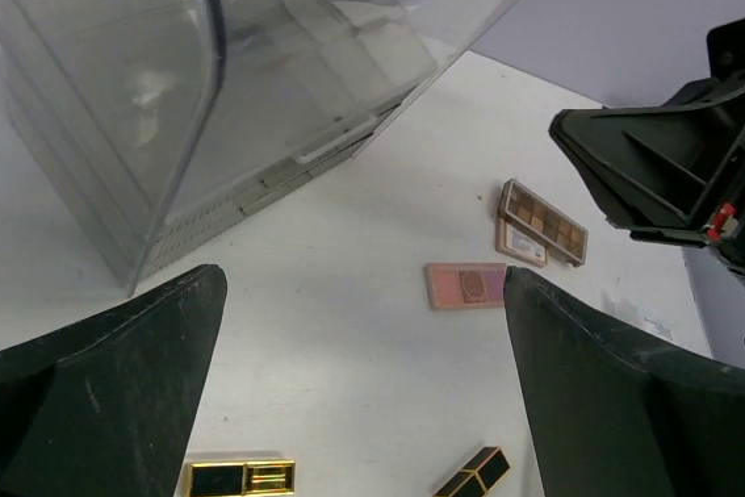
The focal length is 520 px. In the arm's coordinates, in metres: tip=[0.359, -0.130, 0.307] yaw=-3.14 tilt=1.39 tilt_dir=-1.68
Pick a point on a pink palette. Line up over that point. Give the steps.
Pink palette: at (465, 285)
Where the gripper would land: (165, 397)
Offset right in the image ≈ 0.267 m
Offset up in the image ≈ 0.129 m
Image right, in the arm's axes = (cos(yaw), sin(yaw)) = (cos(-3.14), sin(-3.14)) = (-1.000, -0.002)
Image up, in the arm's axes = (-sin(yaw), cos(yaw)) = (0.002, -1.000)
Move = offset right × image right + offset up × image up = 0.267 × (-1.000, -0.002) + 0.129 × (0.002, -1.000) = (-0.267, -0.130) m
Target = tip + move = (0.359, -0.130) + (-0.267, -0.130) = (0.092, -0.260) m
Distance to move = √((-0.267)² + (-0.130)²) = 0.297 m
Lined up before the move (within 0.02 m)? 0.297 ≥ 0.02, so no
